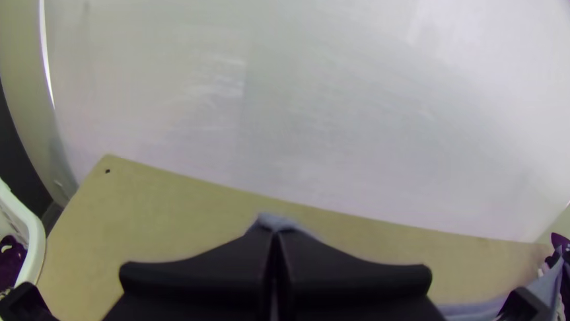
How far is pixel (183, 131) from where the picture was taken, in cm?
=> Roughly 35.2 centimeters.
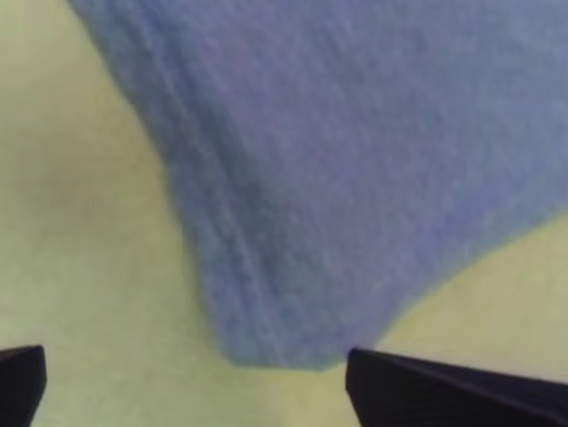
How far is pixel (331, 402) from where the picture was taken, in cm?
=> Roughly 20.6 centimeters.
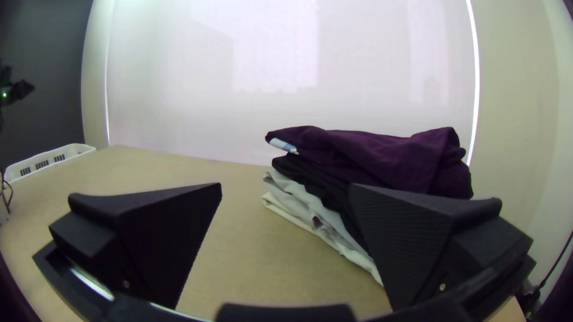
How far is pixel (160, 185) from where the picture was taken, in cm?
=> Roughly 40.8 centimeters.
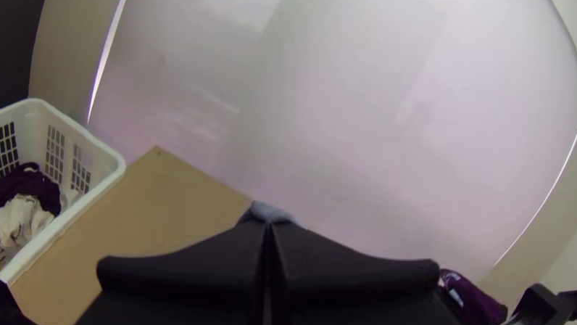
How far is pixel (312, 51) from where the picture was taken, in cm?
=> Roughly 59.1 centimeters.
